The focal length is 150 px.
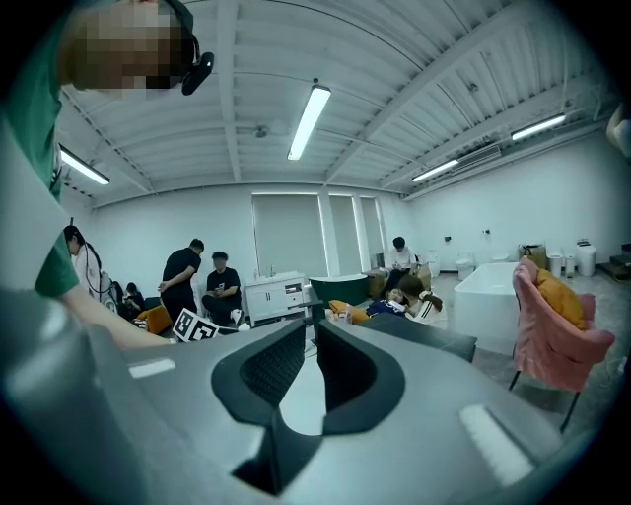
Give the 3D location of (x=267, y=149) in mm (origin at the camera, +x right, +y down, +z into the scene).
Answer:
(-689, -1562, 2079)

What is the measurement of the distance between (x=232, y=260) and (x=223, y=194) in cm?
131.2

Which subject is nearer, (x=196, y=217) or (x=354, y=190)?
(x=196, y=217)

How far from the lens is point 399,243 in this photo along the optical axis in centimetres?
219.8

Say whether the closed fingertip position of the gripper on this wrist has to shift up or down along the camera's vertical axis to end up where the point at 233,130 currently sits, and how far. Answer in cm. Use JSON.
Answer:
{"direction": "up", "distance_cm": 147.5}

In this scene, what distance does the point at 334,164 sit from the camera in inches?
107.02

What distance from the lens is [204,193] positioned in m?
2.476

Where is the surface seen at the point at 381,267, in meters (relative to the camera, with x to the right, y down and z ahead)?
(1.727, 0.495, 3.479)

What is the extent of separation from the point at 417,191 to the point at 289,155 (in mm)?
3793

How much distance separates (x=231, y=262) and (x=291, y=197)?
1.830 meters

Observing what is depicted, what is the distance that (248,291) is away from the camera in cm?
218.2

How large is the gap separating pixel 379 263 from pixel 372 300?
4.404 feet

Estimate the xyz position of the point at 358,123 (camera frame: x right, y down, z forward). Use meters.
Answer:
(0.676, -1.773, 1.725)

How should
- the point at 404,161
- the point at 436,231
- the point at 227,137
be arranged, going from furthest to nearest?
the point at 436,231, the point at 404,161, the point at 227,137

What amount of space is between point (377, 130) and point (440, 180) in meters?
2.852

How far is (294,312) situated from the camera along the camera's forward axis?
241.5 cm

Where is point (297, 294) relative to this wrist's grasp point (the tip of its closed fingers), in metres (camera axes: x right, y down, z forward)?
(-0.229, 0.739, 2.359)

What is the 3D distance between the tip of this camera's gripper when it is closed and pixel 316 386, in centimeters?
41.8

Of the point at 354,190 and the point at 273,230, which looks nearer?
the point at 273,230

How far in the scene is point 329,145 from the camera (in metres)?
2.189

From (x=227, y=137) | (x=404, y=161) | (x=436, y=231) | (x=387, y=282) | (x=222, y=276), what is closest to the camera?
(x=227, y=137)

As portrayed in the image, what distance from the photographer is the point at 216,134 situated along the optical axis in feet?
4.946

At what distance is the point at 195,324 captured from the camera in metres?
0.266

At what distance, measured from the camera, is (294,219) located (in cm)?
315.6

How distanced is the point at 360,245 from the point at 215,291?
10.503 feet

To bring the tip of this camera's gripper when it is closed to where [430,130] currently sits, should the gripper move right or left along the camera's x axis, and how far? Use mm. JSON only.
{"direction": "right", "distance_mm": 1972}

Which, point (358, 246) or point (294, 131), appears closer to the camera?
point (294, 131)
